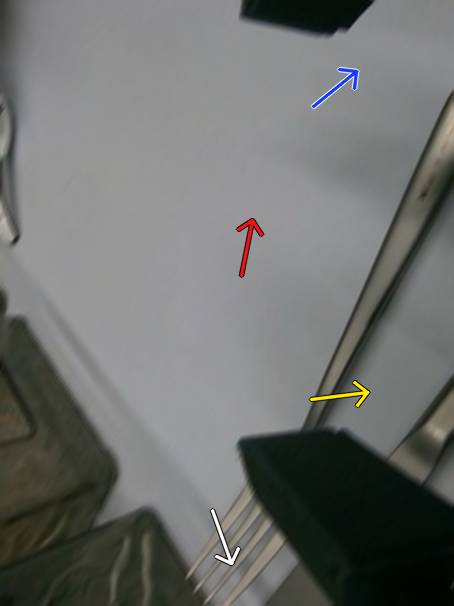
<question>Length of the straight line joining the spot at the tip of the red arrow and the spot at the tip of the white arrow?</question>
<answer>around 0.143 m</answer>
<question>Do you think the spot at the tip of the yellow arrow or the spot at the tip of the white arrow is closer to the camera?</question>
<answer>the spot at the tip of the yellow arrow</answer>
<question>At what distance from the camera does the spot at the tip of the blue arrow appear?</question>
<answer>around 0.144 m</answer>
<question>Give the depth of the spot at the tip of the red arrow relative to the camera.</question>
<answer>around 0.174 m</answer>
